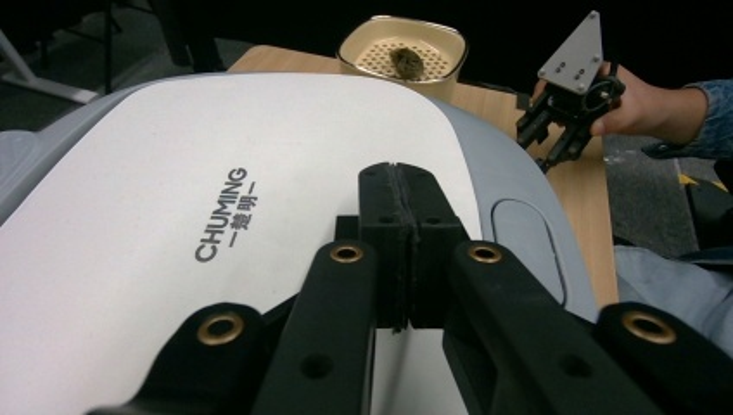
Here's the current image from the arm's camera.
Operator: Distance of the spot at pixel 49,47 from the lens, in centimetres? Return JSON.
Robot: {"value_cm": 191}
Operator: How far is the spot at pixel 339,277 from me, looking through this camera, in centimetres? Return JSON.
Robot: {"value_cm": 7}
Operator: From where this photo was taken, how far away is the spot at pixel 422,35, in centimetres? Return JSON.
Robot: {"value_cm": 49}
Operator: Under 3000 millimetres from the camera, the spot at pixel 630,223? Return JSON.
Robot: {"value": true}
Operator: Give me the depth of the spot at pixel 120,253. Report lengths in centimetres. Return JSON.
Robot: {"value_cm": 11}
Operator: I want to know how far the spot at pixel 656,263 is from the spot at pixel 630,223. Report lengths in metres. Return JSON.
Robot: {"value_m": 0.99}
